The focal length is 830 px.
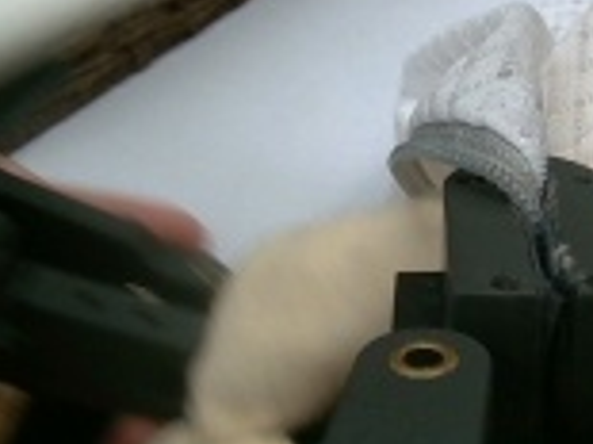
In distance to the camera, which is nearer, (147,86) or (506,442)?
(506,442)

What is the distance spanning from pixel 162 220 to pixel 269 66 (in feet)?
0.570

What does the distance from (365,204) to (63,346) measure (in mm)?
136

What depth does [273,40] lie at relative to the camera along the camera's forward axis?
353 mm

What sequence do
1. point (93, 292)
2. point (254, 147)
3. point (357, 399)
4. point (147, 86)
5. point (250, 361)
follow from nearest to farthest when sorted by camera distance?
1. point (357, 399)
2. point (250, 361)
3. point (93, 292)
4. point (254, 147)
5. point (147, 86)

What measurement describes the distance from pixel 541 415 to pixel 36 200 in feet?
0.342

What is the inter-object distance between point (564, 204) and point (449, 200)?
0.57 inches

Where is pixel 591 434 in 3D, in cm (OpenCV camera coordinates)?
(2.9, 2.1, 7.8)

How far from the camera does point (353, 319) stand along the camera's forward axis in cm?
10.9

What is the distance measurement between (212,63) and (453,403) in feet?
0.981

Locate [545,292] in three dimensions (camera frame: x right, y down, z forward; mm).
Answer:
(25, 7, 80)

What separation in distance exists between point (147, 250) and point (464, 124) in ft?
0.230

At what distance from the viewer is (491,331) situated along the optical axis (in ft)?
0.258

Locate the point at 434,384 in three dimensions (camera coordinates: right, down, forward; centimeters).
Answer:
(1.1, 1.3, 6.8)

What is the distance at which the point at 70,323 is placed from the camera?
0.480ft

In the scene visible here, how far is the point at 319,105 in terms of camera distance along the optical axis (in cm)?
31.3

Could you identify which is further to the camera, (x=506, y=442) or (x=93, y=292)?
(x=93, y=292)

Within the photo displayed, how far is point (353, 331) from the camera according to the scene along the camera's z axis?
0.108 meters

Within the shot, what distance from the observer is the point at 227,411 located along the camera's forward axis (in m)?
0.111

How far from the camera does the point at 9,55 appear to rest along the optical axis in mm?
100

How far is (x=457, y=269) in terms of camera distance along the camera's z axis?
8.3 cm

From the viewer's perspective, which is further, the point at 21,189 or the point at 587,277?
the point at 21,189

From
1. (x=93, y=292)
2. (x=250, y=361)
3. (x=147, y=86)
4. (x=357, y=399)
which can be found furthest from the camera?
(x=147, y=86)
